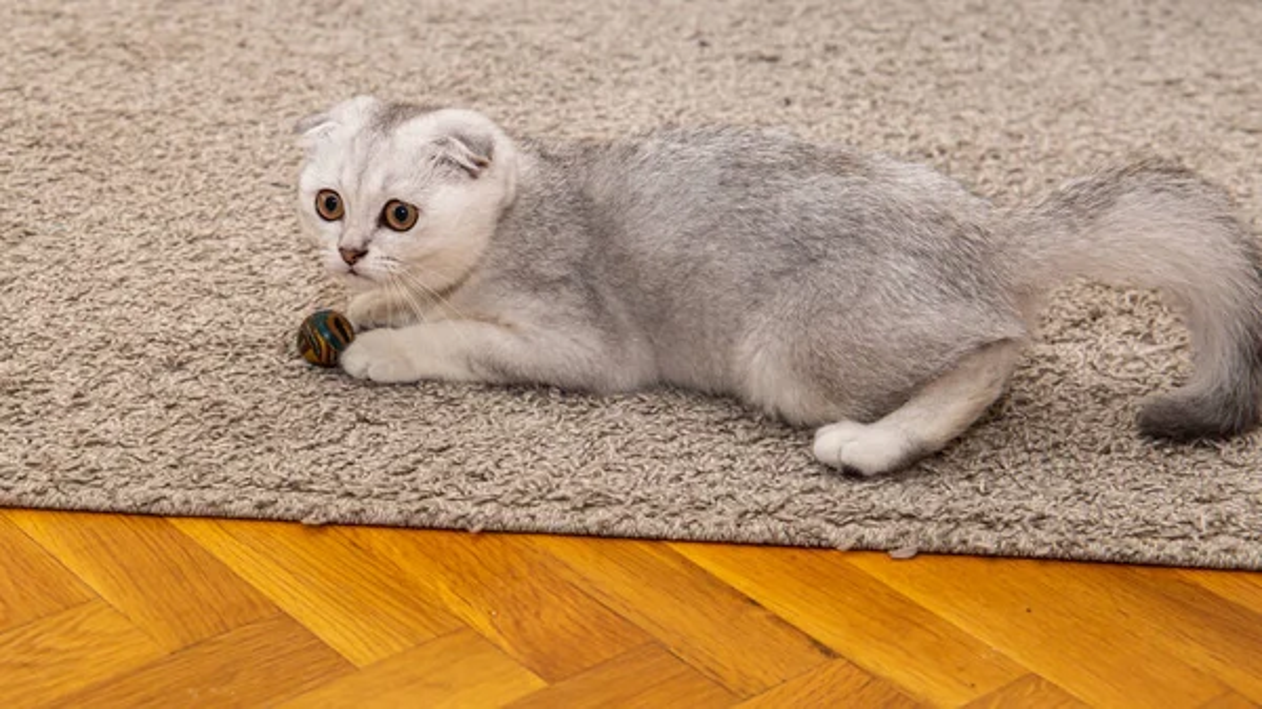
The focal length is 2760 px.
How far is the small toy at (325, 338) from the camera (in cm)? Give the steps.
Edges: (339, 312), (307, 362)
Real size ≈ 2.5 cm
Size in the image = √((339 - 307)² + (362 - 312)²) = 59 px
Depth = focal length × real size / size in the image = 2760 × 2.5 / 59 = 116.9 cm
